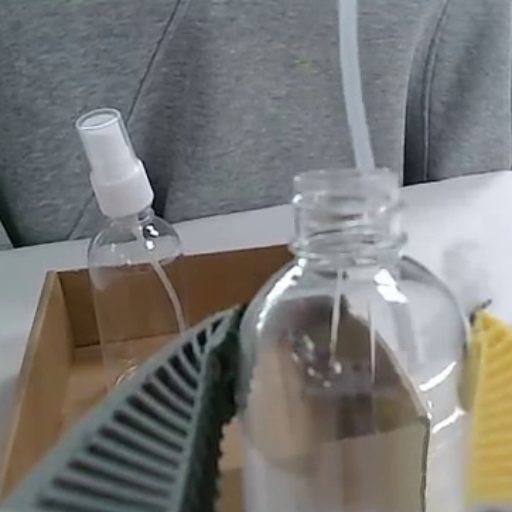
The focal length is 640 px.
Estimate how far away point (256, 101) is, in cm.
49.1
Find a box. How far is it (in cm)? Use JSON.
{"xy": [64, 379], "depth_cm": 34.9}
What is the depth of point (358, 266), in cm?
10.5
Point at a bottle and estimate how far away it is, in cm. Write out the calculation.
Position in the image: (352, 341)
Endpoints: (241, 351), (466, 351)
Apparent size = 466 - 241 = 225 px
Actual size ≈ 3.9 cm
Depth = focal length * actual size / apparent size = 640 * 3.9 / 225 = 11.1 cm
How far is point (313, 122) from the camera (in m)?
0.512
